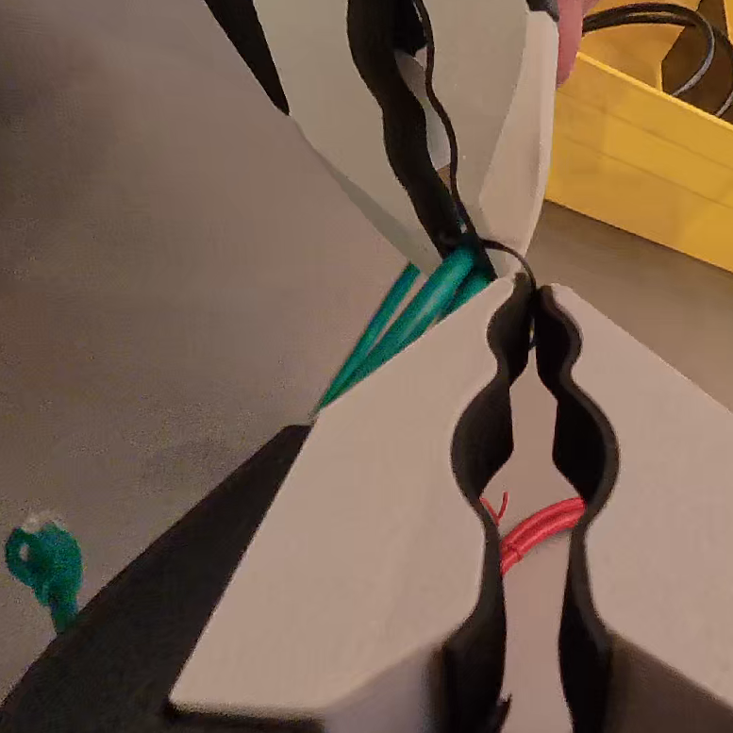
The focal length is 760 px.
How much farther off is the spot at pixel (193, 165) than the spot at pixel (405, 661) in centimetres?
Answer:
31.8
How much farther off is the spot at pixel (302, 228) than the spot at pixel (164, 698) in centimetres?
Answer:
31.4
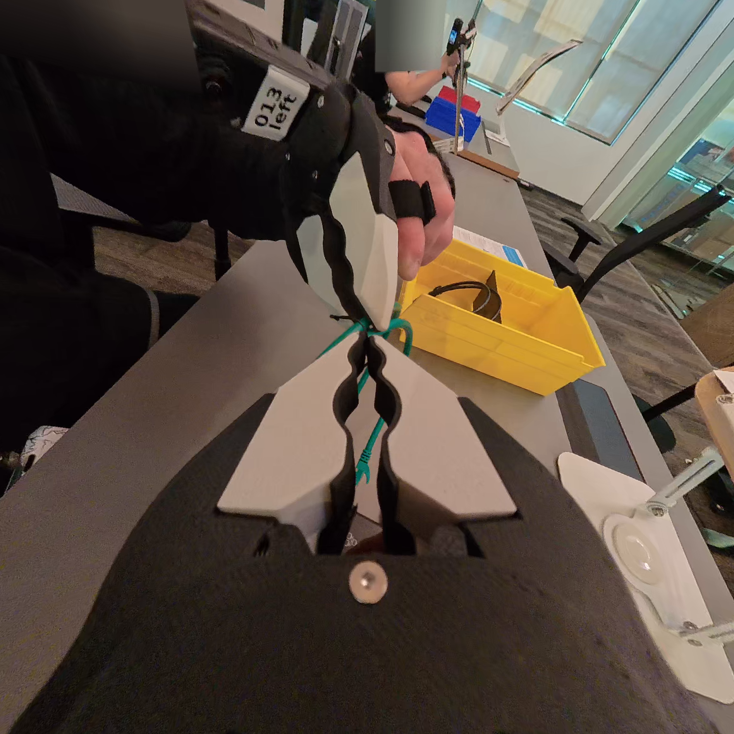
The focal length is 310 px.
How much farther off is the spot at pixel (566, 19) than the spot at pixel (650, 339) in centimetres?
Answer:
88.0
